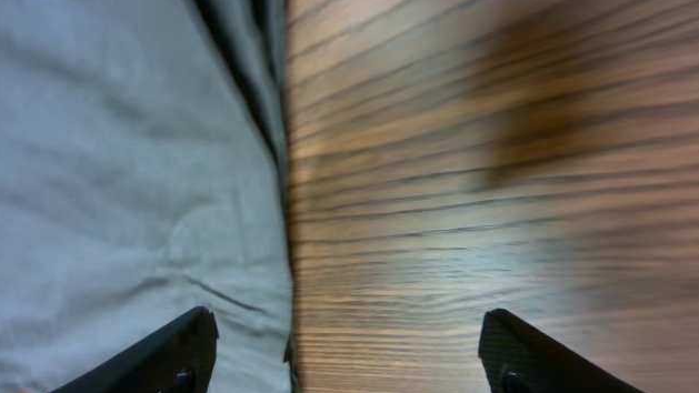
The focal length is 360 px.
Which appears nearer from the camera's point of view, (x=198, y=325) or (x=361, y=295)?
(x=198, y=325)

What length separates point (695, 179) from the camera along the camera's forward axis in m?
0.098

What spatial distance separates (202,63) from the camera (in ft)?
0.418

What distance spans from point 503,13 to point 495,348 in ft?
0.282

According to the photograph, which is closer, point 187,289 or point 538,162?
point 538,162

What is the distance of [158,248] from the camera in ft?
0.587

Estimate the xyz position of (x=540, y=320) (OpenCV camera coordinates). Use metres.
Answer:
(0.071, 0.046, 0.133)

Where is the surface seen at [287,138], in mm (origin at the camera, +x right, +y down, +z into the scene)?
(-23, -21, 131)

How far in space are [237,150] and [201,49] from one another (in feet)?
0.123

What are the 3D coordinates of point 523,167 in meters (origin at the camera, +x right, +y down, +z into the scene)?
(0.054, -0.009, 0.111)

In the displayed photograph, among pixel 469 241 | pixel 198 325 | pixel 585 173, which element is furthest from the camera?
pixel 469 241

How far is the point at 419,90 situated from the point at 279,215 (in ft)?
0.245

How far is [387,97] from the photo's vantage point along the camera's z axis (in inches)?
4.48

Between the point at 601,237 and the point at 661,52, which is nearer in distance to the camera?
the point at 661,52

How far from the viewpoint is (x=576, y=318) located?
0.128 m

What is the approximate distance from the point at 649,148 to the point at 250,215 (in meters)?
0.137

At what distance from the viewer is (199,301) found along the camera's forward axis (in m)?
0.186

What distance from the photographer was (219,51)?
0.123 meters

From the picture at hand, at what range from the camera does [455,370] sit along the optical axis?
0.157 m

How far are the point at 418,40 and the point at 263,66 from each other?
0.170 feet

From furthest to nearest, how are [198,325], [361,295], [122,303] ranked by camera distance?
1. [122,303]
2. [361,295]
3. [198,325]

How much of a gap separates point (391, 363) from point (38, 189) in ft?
0.662

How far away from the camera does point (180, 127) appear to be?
0.469ft
